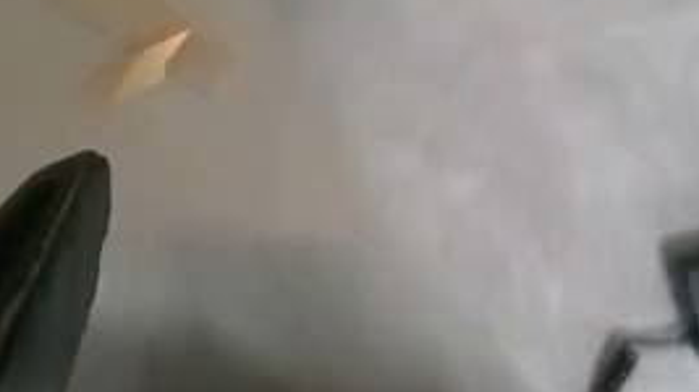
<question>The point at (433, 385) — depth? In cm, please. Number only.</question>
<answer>76.8</answer>
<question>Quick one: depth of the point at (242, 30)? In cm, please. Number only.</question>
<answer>78.4</answer>
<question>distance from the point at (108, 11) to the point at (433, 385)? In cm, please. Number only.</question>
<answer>45.7</answer>
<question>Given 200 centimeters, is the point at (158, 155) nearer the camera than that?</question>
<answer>yes</answer>
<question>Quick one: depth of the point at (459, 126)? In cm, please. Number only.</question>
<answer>75.8</answer>
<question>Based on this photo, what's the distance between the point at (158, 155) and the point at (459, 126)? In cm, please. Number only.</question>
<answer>27.6</answer>
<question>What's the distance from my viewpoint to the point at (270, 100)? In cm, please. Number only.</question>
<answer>77.8</answer>
